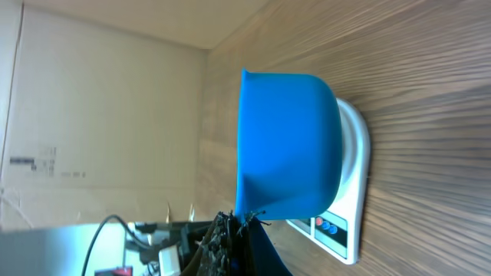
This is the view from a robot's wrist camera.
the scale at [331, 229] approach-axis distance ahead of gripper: 19.1 cm
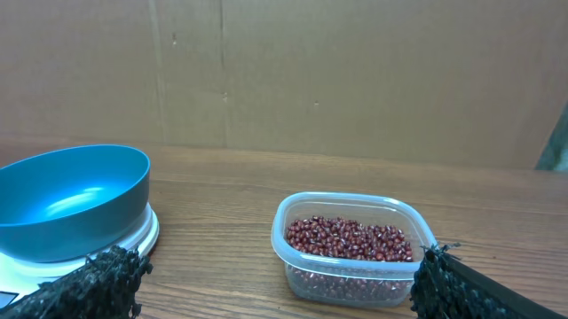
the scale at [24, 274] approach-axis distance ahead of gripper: 13.1 cm
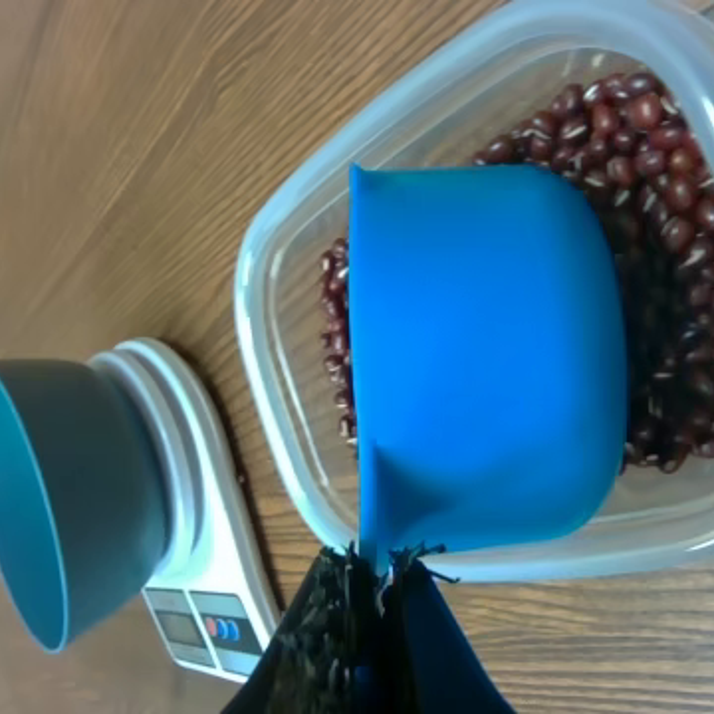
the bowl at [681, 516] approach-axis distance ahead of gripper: 2.8 cm
